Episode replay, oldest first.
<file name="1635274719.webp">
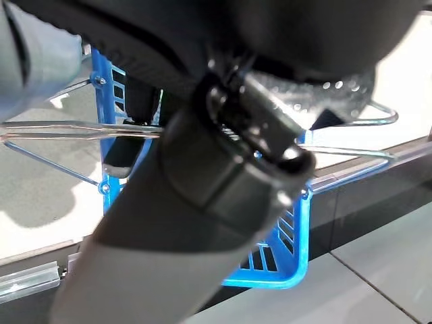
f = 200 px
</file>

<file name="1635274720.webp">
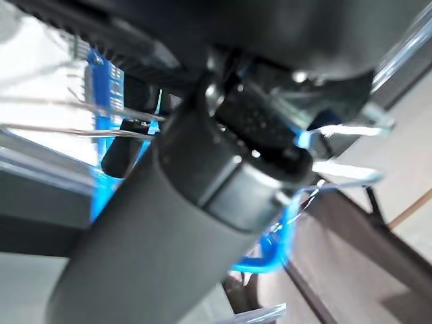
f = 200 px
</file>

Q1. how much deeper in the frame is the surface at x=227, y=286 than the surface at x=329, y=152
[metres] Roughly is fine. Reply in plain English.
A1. My estimate is 0.31m.

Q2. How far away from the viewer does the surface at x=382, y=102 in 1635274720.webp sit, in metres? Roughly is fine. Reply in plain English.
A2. 0.93m.

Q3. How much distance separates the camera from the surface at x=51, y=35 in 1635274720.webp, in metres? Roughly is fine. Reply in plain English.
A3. Approximately 0.45m.

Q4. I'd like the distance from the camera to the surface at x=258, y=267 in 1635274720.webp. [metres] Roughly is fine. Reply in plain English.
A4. The surface at x=258, y=267 in 1635274720.webp sits about 0.27m away.

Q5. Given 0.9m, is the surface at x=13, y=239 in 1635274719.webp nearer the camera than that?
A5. yep

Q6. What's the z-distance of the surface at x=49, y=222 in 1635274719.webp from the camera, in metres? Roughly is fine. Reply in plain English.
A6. Approximately 0.51m.

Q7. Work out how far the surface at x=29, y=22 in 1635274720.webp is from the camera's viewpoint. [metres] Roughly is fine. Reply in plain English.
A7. The depth is 0.42m.

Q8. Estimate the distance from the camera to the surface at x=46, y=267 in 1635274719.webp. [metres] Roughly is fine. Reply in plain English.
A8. 0.42m or so.

